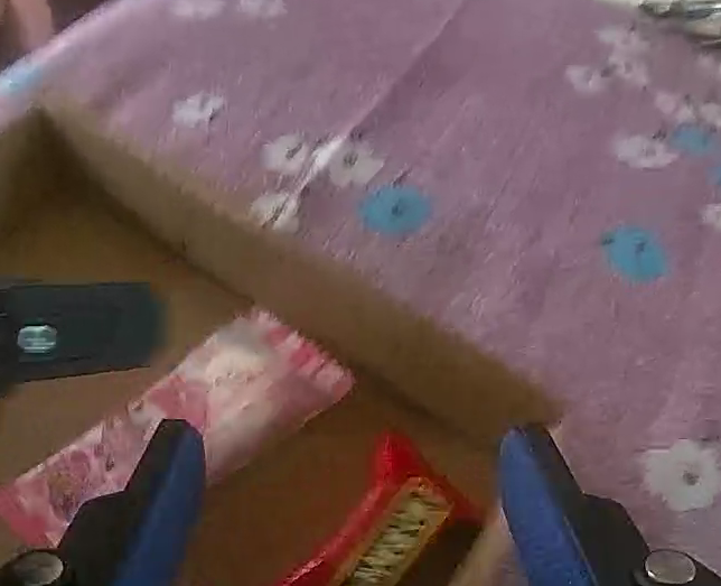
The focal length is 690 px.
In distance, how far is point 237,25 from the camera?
305mm

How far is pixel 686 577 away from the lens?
74 millimetres

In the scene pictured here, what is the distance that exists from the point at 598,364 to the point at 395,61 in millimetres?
163

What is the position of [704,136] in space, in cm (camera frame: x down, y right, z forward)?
(-6.9, 15.5, 27.7)

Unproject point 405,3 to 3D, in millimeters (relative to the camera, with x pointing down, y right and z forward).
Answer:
(-145, 23, 325)

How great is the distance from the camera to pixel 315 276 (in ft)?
0.598

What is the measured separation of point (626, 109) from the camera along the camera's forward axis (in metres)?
0.284

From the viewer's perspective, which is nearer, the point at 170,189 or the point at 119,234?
the point at 170,189

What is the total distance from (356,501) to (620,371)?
9.2 centimetres

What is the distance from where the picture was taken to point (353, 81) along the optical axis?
282mm

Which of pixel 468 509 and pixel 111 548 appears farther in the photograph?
pixel 468 509

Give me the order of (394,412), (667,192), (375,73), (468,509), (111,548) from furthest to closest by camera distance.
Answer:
(375,73) → (667,192) → (394,412) → (468,509) → (111,548)

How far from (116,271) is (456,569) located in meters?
0.141

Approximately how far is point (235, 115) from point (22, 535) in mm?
178

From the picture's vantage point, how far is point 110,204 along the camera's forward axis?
8.94 inches

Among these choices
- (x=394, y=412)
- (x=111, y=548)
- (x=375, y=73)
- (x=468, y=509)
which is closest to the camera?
(x=111, y=548)

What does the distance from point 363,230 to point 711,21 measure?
25.4 centimetres

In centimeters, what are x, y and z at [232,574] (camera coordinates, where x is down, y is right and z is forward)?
(7.1, -3.2, 16.1)

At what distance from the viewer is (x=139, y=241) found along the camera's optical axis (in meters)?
0.224

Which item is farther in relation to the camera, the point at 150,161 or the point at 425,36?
the point at 425,36

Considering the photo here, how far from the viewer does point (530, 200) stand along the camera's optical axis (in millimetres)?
246

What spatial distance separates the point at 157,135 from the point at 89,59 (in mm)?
66

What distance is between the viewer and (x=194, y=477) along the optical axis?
0.109 m
